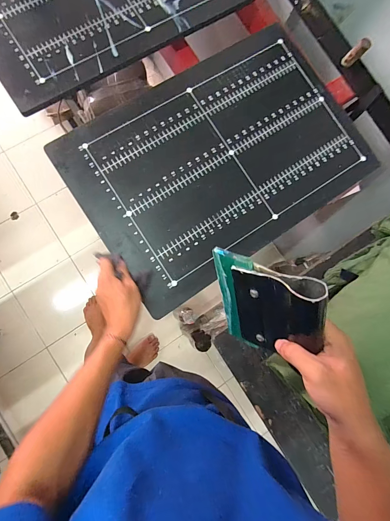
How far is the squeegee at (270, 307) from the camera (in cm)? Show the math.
Edges: (213, 249), (322, 350)
Actual span ≈ 18.3 cm
Span in pixels = √((322 - 213)² + (350 - 249)²) = 149 px
Focal length ≈ 280 px
Depth = focal length × actual span / span in pixels = 280 × 18.3 / 149 = 34.4 cm
